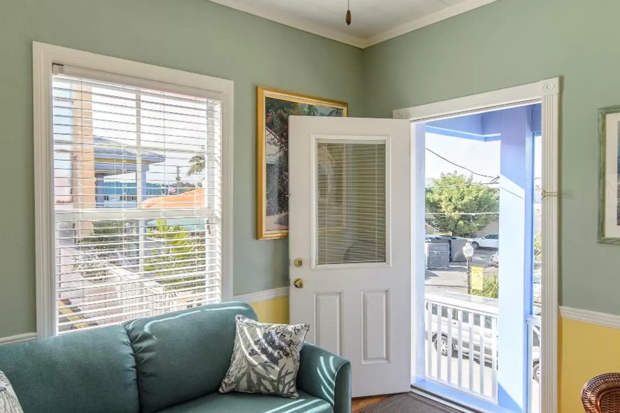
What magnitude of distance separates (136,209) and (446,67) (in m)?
2.22

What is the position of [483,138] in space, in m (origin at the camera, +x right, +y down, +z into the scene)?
(1.88, -0.74, 4.93)

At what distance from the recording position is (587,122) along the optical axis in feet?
8.06

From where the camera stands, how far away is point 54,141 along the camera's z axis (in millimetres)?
2217

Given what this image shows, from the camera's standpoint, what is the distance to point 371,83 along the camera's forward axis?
365 centimetres

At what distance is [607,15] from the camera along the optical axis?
2.40m

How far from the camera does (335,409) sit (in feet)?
7.11

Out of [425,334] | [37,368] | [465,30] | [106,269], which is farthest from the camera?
[425,334]

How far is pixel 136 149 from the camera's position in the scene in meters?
2.49

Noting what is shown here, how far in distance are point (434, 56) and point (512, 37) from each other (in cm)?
55

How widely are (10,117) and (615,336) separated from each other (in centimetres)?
320

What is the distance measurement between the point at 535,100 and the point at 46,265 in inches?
111

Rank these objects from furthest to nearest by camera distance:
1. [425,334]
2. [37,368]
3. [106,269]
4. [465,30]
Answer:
1. [425,334]
2. [465,30]
3. [106,269]
4. [37,368]

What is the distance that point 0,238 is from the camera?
2.04 m

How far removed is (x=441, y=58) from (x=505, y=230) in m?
1.65

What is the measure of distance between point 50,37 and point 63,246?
1.04 metres

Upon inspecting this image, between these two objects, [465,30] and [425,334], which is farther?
[425,334]

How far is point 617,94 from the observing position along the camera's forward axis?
2353 mm

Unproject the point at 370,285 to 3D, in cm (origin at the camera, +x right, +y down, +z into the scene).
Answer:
(44, 58, 323)

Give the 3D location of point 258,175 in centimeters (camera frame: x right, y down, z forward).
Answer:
(-35, -20, 300)

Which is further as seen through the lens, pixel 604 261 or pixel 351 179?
pixel 351 179

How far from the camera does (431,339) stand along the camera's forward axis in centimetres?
390
